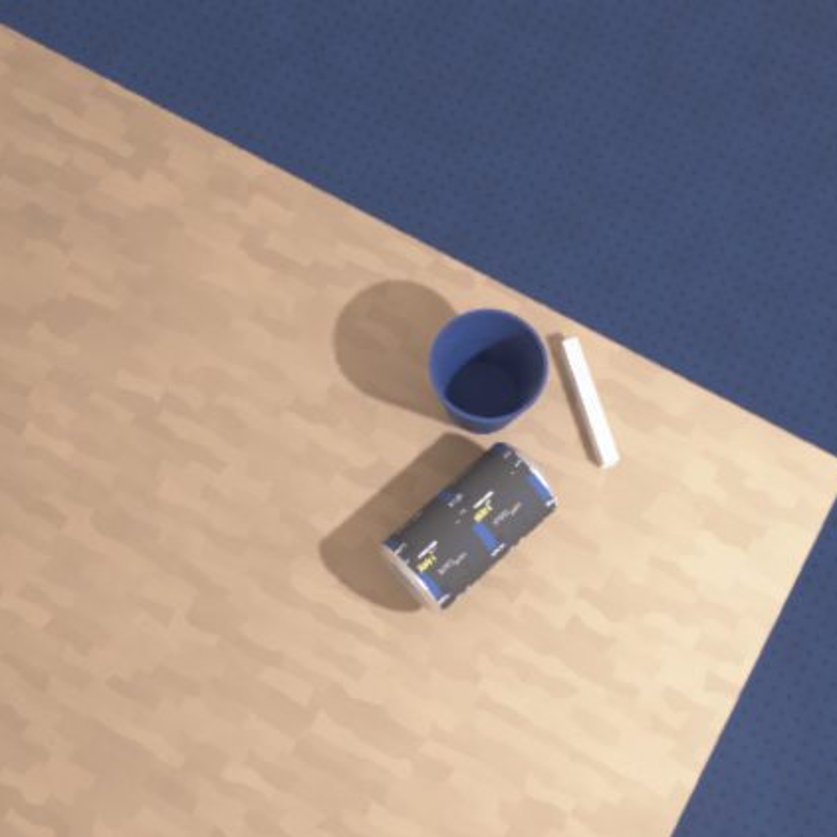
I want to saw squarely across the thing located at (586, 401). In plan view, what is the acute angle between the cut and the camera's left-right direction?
20 deg.
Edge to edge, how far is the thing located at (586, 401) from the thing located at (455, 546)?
2 inches.
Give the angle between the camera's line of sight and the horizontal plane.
74 deg.
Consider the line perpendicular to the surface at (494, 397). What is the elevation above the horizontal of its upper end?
90 deg.
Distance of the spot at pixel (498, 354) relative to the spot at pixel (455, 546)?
7 inches.
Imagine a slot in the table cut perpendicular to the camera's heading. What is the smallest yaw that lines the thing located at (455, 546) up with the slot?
42 deg.
